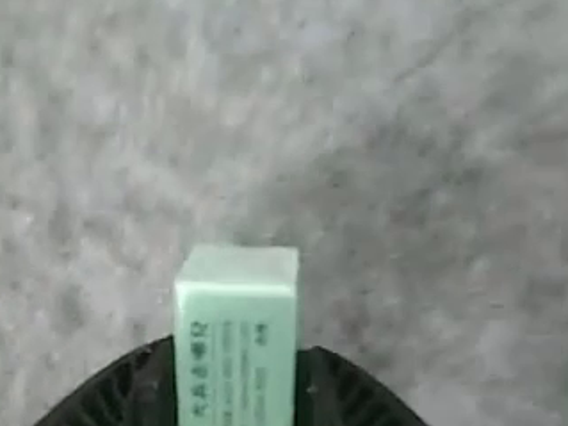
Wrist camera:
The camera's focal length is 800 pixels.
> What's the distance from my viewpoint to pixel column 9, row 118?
It's roughly 139 mm from the lens.
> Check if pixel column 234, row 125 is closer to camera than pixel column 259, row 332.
no
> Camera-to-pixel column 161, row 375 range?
Close to 119 mm.
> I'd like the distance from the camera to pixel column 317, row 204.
145 mm.
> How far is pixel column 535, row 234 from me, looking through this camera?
The depth is 148 mm.
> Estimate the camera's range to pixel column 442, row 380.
About 155 mm.
